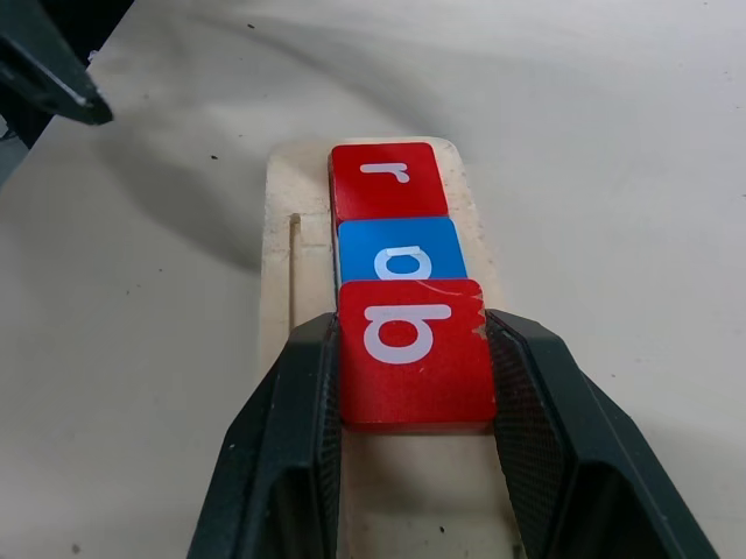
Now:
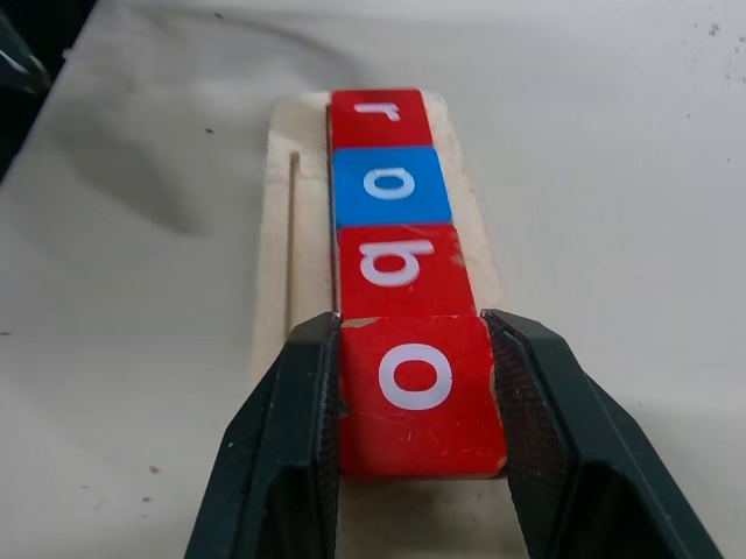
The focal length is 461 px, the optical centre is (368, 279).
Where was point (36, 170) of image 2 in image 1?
[34, 183]
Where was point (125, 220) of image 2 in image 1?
[110, 254]
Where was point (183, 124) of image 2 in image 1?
[192, 147]
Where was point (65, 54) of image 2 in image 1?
[91, 56]
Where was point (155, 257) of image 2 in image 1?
[132, 303]
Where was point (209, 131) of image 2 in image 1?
[213, 157]
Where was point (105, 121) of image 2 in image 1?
[113, 135]
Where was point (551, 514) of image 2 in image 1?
on the gripper
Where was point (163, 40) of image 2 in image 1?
[191, 47]
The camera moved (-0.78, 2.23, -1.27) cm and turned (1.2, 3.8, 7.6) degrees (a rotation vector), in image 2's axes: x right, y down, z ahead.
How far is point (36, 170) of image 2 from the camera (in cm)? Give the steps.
Same point in image 1: (34, 183)
Lens distortion: small
Without the rotation = (34, 183) rotated by (-1.2, -3.8, -7.6) degrees = (-24, 237)
Parallax in y = 237 - 170 = 67 px
Pixels from centre = 237 - 279 = -42 px
Depth = (focal length * move down - pixels from centre * move ahead) / parallax = (461 * 2.23 - (-42) * (-1.27)) / 67 = (1028.03 - 53.34) / 67 = 974.69 / 67 = 14.5 cm
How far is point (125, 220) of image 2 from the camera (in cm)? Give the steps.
Same point in image 1: (110, 254)
Lens distortion: small
Without the rotation = (110, 254) rotated by (-1.2, -3.8, -7.6) degrees = (68, 301)
Parallax in y = 301 - 220 = 81 px
Pixels from centre = 301 - 279 = 22 px
Depth = (focal length * move down - pixels from centre * move ahead) / parallax = (461 * 2.23 - 22 * (-1.27)) / 81 = (1028.03 - (-27.94)) / 81 = 1055.97 / 81 = 13.0 cm
